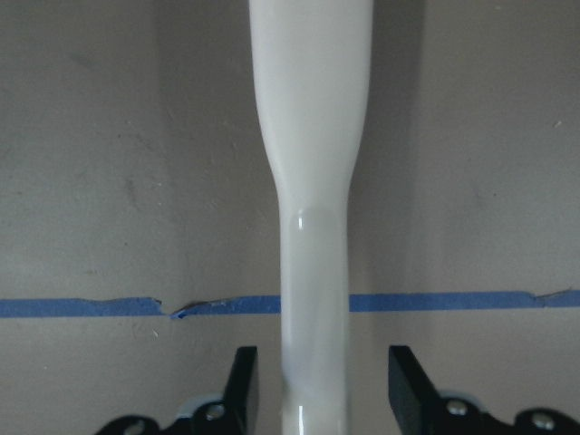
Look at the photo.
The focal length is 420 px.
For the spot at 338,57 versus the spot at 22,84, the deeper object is the spot at 22,84.
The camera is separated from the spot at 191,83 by 18 cm.
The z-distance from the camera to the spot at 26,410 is 22 cm.
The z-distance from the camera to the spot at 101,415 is 22 cm.
